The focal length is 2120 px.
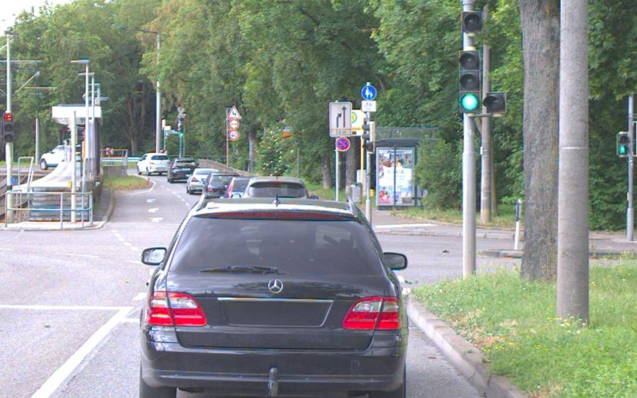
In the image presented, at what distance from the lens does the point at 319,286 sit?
12937mm

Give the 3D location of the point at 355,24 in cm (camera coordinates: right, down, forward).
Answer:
(134, -631, 7744)

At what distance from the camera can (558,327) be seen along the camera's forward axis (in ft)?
64.7

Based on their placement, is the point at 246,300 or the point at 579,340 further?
the point at 579,340

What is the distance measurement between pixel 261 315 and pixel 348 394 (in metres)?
0.72

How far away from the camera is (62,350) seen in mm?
19057

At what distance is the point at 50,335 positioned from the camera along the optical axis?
20.6m

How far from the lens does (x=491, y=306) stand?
22175mm

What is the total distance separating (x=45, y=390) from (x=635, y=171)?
141ft

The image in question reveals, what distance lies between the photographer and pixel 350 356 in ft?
42.5

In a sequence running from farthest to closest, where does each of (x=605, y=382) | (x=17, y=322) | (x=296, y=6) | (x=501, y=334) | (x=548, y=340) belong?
(x=296, y=6), (x=17, y=322), (x=501, y=334), (x=548, y=340), (x=605, y=382)

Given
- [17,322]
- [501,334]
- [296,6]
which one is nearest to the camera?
[501,334]

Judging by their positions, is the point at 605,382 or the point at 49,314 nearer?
the point at 605,382

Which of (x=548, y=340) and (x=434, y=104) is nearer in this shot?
(x=548, y=340)

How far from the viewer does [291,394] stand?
41.9 feet

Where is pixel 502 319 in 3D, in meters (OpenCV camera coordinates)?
(1.78, 1.16, 20.61)

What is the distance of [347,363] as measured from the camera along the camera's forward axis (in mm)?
13004

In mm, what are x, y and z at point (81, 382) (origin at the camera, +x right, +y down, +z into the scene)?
(-1805, 1394, 16102)

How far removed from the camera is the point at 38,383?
1600cm

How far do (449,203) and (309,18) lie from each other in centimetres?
1134

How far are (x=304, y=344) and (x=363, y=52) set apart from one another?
2602 inches

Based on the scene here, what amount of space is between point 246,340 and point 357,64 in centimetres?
6612

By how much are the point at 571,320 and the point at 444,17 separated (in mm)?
45705
